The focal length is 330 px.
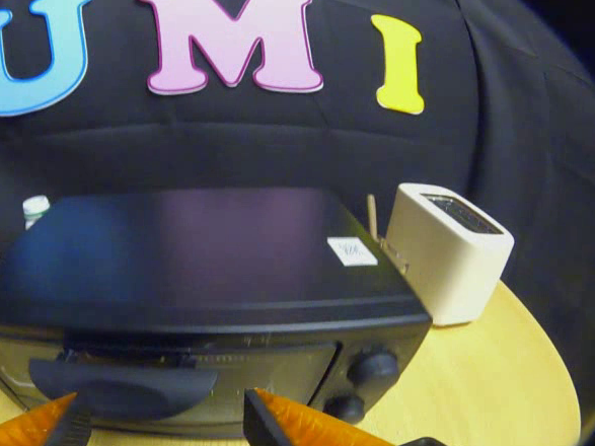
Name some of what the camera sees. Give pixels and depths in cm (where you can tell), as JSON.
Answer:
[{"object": "table", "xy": [485, 392]}, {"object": "door handle", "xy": [123, 389], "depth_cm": 14.4}, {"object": "toaster oven", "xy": [191, 311], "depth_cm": 17.2}, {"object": "white toaster", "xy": [449, 255], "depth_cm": 43.7}]

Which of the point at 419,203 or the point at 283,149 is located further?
the point at 283,149

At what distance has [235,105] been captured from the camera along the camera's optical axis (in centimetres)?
67.6

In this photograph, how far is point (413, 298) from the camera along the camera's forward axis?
216 millimetres

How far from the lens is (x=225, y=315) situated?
17.4 cm

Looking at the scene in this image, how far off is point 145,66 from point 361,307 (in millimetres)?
655

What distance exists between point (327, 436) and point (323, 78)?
0.787m

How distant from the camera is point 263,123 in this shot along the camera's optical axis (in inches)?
28.10

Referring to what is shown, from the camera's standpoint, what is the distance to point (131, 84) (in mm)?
572

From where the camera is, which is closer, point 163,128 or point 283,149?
point 163,128

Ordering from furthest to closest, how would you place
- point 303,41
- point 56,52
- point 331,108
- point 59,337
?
point 331,108
point 303,41
point 56,52
point 59,337

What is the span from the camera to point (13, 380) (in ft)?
0.501

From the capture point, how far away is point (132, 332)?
0.150m

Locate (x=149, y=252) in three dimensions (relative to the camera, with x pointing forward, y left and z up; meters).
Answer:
(0.221, 0.106, -0.024)

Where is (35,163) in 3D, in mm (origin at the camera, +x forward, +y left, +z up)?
(543, 538, 172)

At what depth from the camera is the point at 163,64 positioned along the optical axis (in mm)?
582

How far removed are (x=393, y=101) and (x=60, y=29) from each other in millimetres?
805

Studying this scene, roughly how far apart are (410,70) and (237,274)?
0.887 m
